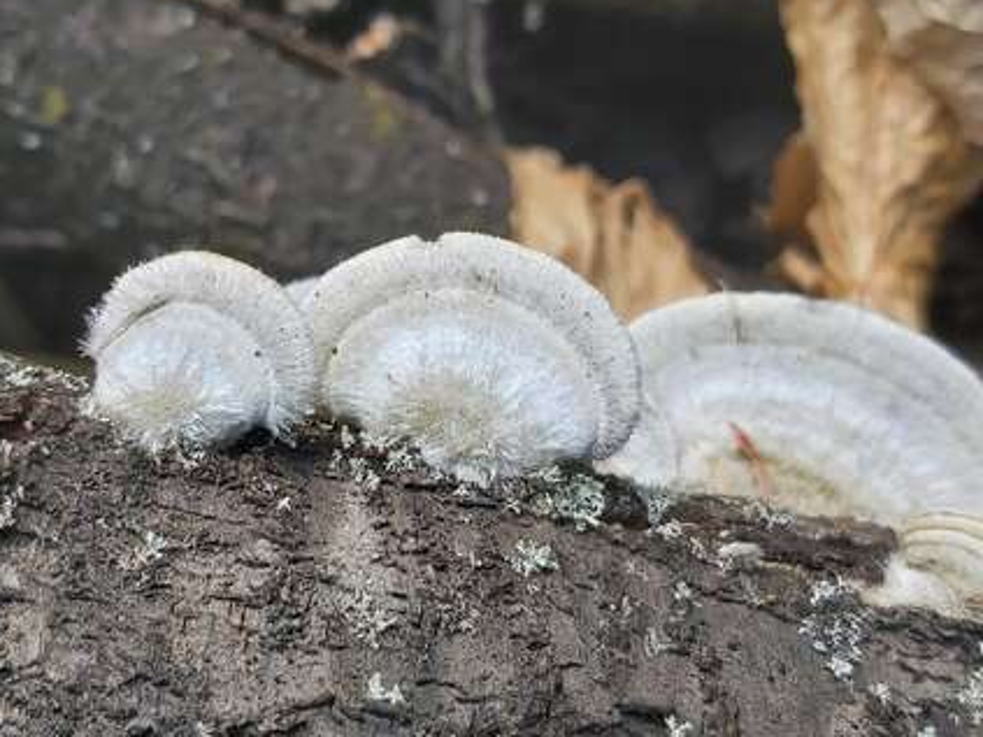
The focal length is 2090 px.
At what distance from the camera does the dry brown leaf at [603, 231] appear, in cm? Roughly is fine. Approx. 35 cm
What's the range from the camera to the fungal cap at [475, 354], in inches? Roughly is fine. Approx. 9 in
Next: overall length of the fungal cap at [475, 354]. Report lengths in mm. Approx. 38 mm
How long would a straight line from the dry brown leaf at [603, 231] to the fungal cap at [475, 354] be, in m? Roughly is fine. Approx. 0.13 m
